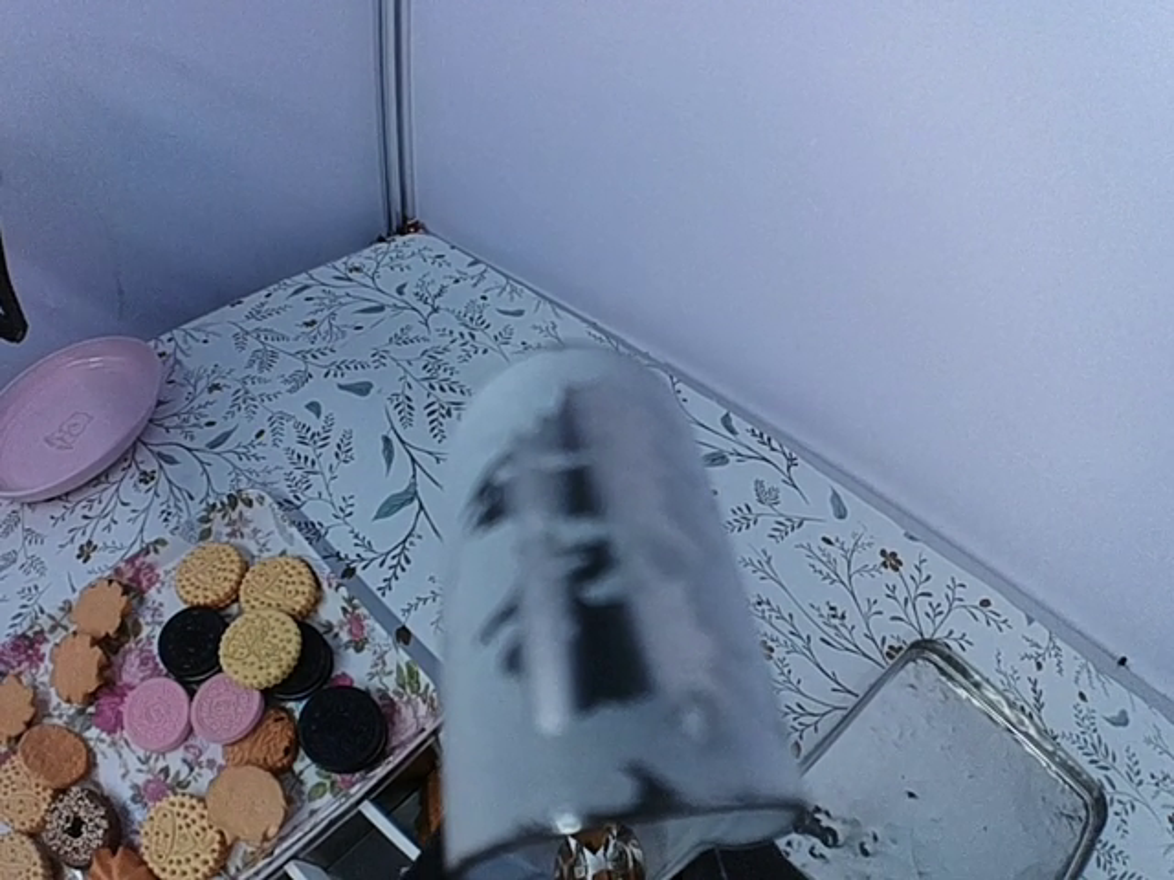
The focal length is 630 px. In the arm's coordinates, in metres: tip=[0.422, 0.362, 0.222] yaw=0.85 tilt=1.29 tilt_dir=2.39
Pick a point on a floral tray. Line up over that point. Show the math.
Floral tray: at (136, 778)
Where the gripper would land: (597, 756)
Error right in the picture: about -0.222 m
Error up in the picture: about 0.023 m (measured in the arm's xy plane; from this camera angle, the point appears below the landing spot)
Picture right, in the arm's axes = (cos(yaw), sin(yaw)) = (cos(0.85), sin(0.85)) = (0.660, 0.751)
Picture up, in the arm's axes = (-sin(yaw), cos(yaw)) = (-0.751, 0.660)
Move = error right * picture right + error up * picture up = -0.222 * (0.660, 0.751) + 0.023 * (-0.751, 0.660) = (-0.164, -0.152) m
New position = tip + move = (0.422, 0.362) + (-0.164, -0.152) = (0.258, 0.210) m
Length of the move = sqrt((-0.164)^2 + (-0.152)^2) = 0.224 m
Lined up before moving (within 0.02 m)? 0.224 >= 0.02, so no
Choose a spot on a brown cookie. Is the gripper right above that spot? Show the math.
Brown cookie: at (270, 747)
Where the gripper would land: (597, 756)
Error right in the picture: about -0.145 m
Error up in the picture: about 0.056 m
Picture right, in the arm's axes = (cos(yaw), sin(yaw)) = (cos(0.85), sin(0.85)) = (0.660, 0.751)
Picture up, in the arm's axes = (-sin(yaw), cos(yaw)) = (-0.751, 0.660)
Move = error right * picture right + error up * picture up = -0.145 * (0.660, 0.751) + 0.056 * (-0.751, 0.660) = (-0.138, -0.072) m
New position = tip + move = (0.422, 0.362) + (-0.138, -0.072) = (0.284, 0.290) m
Length of the move = sqrt((-0.138)^2 + (-0.072)^2) = 0.156 m
Lined up (within 0.02 m)? 0.156 >= 0.02, so no
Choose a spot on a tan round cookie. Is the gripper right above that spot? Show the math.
Tan round cookie: at (210, 572)
Where the gripper would land: (597, 756)
Error right in the picture: about -0.213 m
Error up in the picture: about 0.153 m
Picture right, in the arm's axes = (cos(yaw), sin(yaw)) = (cos(0.85), sin(0.85)) = (0.660, 0.751)
Picture up, in the arm's axes = (-sin(yaw), cos(yaw)) = (-0.751, 0.660)
Move = error right * picture right + error up * picture up = -0.213 * (0.660, 0.751) + 0.153 * (-0.751, 0.660) = (-0.255, -0.059) m
New position = tip + move = (0.422, 0.362) + (-0.255, -0.059) = (0.167, 0.303) m
Length of the move = sqrt((-0.255)^2 + (-0.059)^2) = 0.262 m
Lined up (within 0.02 m)? 0.262 >= 0.02, so no
